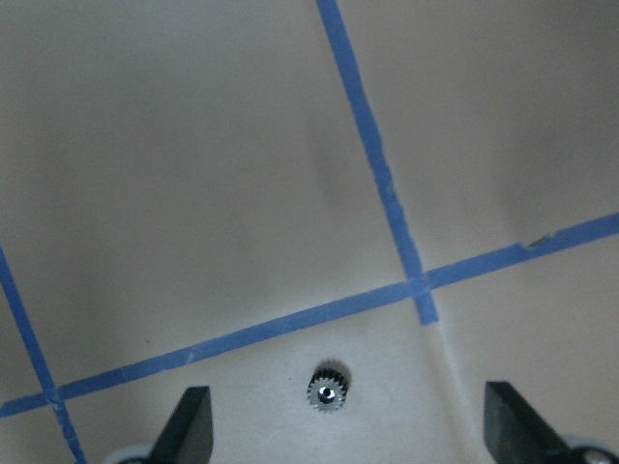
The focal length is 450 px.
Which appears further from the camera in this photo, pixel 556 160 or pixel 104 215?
pixel 104 215

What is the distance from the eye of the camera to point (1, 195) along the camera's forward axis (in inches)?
11.01

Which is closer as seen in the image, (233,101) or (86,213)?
(233,101)

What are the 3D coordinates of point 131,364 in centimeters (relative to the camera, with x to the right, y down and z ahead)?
(-11.1, 8.2, 27.7)

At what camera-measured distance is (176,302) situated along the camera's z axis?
0.874 ft

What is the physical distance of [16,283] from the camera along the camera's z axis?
0.285m

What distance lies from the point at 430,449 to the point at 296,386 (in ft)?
0.270

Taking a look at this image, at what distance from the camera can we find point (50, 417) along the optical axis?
293 mm

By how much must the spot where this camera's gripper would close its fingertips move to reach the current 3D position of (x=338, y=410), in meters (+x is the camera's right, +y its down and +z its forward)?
(0.004, 0.044, 0.096)

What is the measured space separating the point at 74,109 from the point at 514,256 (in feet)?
0.849

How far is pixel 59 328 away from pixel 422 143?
0.246 m

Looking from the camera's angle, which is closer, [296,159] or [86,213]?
[296,159]

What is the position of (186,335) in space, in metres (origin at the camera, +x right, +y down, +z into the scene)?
(-0.075, 0.062, 0.268)

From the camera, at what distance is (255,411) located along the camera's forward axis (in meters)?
0.266

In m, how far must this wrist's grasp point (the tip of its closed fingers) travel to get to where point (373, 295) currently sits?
0.090

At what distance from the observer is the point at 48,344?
0.940 feet

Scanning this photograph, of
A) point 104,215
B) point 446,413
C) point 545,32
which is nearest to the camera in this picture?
point 545,32

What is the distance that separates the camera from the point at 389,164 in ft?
0.771

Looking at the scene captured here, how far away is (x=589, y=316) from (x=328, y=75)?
181 millimetres

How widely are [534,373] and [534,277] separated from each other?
0.168ft

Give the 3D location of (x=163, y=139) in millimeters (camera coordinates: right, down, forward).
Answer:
(-84, -52, 256)

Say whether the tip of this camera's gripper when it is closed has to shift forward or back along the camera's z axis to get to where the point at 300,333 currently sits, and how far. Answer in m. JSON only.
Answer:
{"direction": "forward", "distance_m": 0.095}

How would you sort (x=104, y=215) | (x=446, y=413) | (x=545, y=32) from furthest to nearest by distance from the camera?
(x=104, y=215), (x=446, y=413), (x=545, y=32)

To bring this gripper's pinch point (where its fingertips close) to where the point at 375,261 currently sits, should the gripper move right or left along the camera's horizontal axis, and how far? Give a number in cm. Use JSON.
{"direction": "right", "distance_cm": 2.3}

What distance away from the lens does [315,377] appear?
255 millimetres

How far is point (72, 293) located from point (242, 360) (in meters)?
0.115

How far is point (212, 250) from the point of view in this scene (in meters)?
0.258
